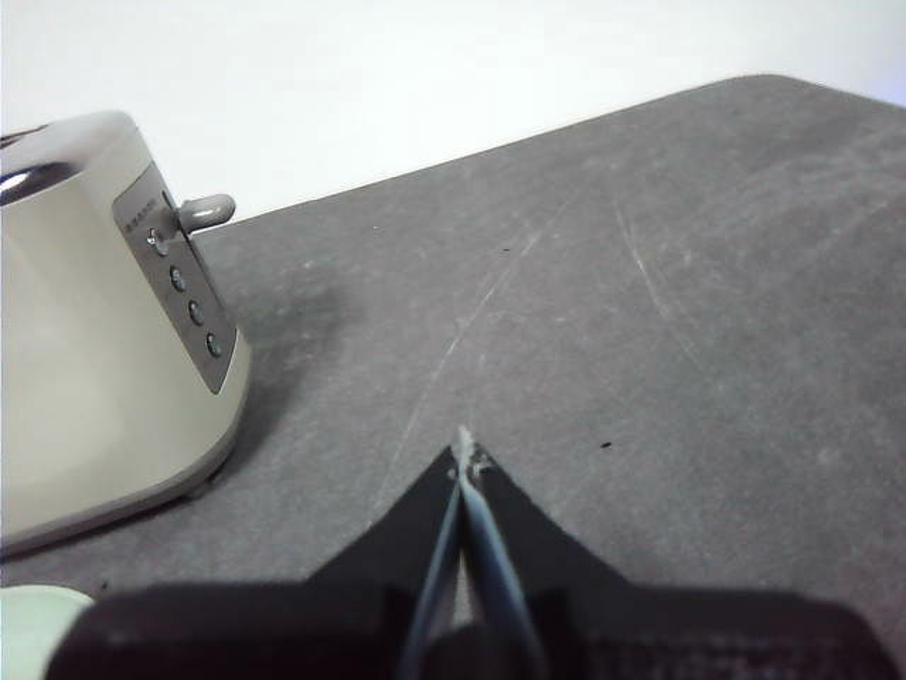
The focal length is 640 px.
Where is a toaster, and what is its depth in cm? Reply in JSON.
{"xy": [128, 357], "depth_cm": 29.8}
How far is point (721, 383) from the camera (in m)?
0.328
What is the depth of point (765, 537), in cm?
24.9
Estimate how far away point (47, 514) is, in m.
0.319
